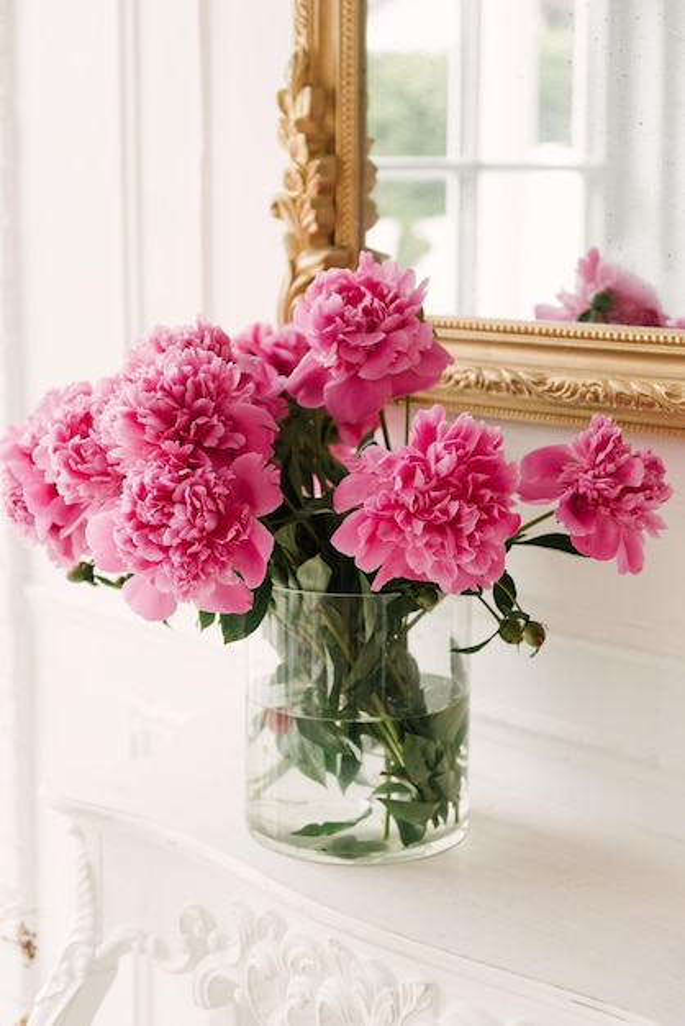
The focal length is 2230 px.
**Question:** How far off is the green leaf near (x=328, y=826) from whoever took this picture, in m? Digits only.
**Answer:** 1.61

**Question:** Tell me if the clear glass vase near (x=358, y=726) is beyond 1m from the camera. True or false?
**Answer:** True

**Question:** Find the depth of the pink peony flower near (x=189, y=533). (in m) Digits only.
**Answer:** 1.46

**Question:** Check whether the distance from the camera to the spot at (x=95, y=482) is below 0.7m. True or false?
**Answer:** False

**Question:** From where this photo was taken, how far away is the spot at (x=189, y=792), in m? Digits only.
**Answer:** 1.73

